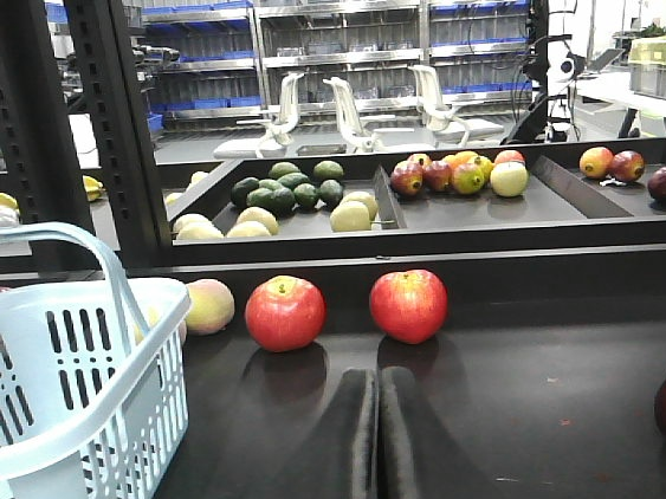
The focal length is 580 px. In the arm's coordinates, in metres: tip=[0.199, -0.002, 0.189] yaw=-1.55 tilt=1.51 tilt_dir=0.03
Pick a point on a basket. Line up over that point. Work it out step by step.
Basket: pixel (92, 410)
Going straight down, the gripper lands: below the picture
Offset right in the picture ≈ -0.178 m
Offset up in the picture ≈ 0.199 m
Picture right, in the arm's axes = (cos(yaw), sin(yaw)) = (cos(-1.55), sin(-1.55)) = (0.021, -1.000)
Picture up, in the arm's axes = (-sin(yaw), cos(yaw)) = (1.000, 0.021)
Move = offset right × picture right + offset up × picture up = -0.178 × (0.021, -1.000) + 0.199 × (1.000, 0.021) = (0.195, 0.182) m
Goal = tip + move = (0.199, -0.002) + (0.195, 0.182) = (0.394, 0.180) m
Distance to move = √(0.195² + 0.182²) = 0.267 m
Lined up already (within 0.02 m)? 0.267 ≥ 0.02, so no
